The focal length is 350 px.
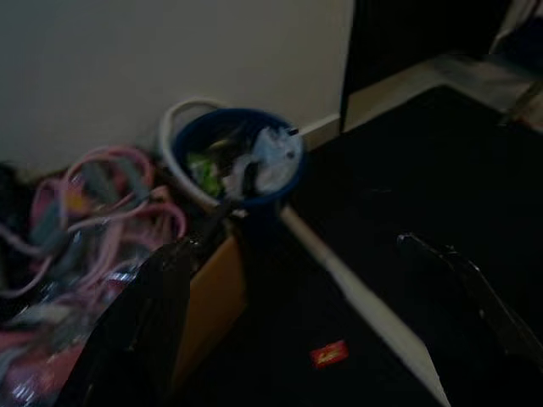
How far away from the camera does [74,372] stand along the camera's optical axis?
0.06 m

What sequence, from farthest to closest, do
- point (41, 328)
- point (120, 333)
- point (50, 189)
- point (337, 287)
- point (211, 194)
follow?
1. point (337, 287)
2. point (211, 194)
3. point (50, 189)
4. point (41, 328)
5. point (120, 333)

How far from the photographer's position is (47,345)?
1.640ft

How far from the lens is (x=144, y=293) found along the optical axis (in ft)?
0.26

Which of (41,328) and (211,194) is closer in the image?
(41,328)

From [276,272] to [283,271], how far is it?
2.1 centimetres

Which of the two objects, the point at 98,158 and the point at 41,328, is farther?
the point at 98,158

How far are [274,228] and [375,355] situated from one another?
391mm

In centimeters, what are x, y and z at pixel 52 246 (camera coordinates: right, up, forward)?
(-36.5, -7.1, 56.9)

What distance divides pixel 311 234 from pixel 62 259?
620 millimetres

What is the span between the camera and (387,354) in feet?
2.65

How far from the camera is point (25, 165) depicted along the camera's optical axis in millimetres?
727

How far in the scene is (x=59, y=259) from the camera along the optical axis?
0.61 meters

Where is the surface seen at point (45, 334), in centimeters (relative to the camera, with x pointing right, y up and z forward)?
(-34.4, -19.6, 52.1)

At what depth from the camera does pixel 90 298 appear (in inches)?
22.65

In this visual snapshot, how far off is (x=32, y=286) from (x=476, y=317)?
2.213 feet

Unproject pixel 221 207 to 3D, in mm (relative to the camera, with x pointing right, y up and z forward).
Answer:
(-101, -8, 663)

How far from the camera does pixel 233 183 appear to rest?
2.582ft

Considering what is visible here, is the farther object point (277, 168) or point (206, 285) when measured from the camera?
point (277, 168)

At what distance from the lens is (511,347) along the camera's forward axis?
6.5 cm

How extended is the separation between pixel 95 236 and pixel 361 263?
649 mm

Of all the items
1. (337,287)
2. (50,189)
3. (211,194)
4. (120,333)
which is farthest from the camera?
(337,287)
